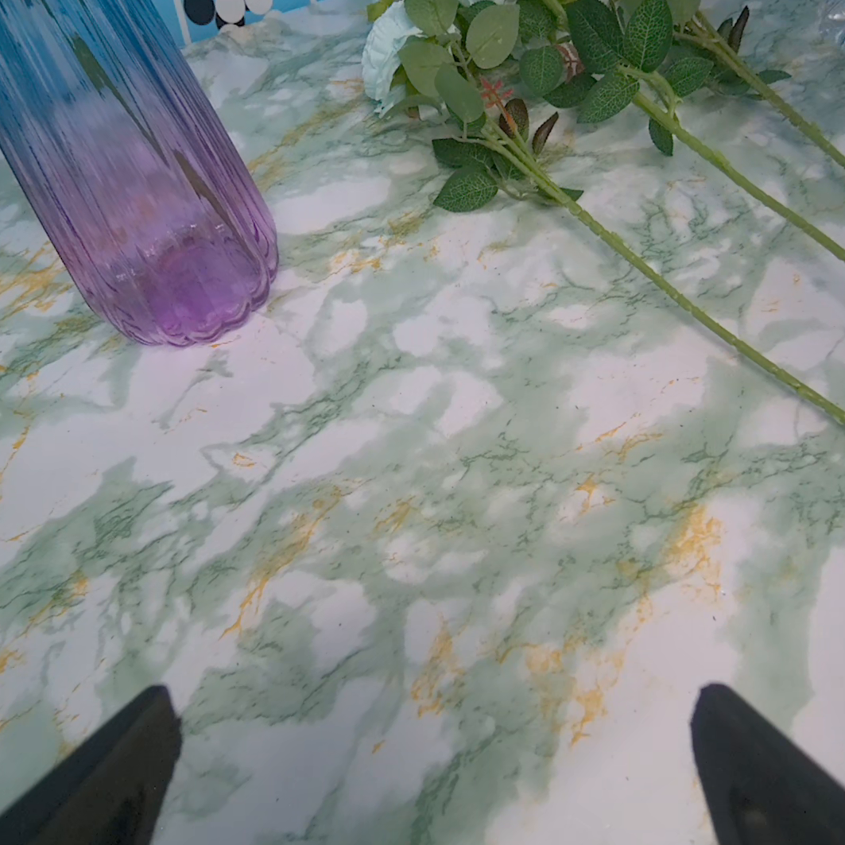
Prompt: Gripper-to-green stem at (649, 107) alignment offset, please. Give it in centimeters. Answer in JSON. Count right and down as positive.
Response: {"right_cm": 14.6, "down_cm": -9.6}

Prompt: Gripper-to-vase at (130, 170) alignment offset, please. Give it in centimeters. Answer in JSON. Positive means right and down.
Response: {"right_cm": -13.1, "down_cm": -7.1}

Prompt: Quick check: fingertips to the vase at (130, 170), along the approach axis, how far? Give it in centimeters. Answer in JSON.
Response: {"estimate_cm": 19.5}

